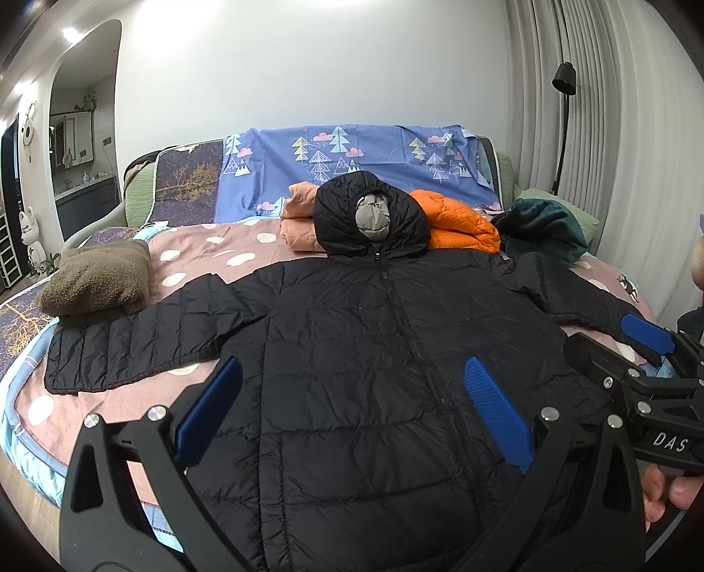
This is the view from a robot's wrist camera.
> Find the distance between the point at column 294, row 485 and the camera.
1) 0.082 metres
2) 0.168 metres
2) 0.168 metres
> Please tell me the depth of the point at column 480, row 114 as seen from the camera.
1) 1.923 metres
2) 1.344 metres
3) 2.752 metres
2) 1.344 metres
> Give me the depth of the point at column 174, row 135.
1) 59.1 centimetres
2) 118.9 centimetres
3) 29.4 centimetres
2) 118.9 centimetres
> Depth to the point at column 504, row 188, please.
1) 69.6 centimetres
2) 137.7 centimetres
2) 137.7 centimetres
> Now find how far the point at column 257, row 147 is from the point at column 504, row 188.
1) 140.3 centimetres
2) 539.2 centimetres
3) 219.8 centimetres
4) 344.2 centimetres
1) 140.3 centimetres
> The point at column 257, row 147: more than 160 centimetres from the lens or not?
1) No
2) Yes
1) No
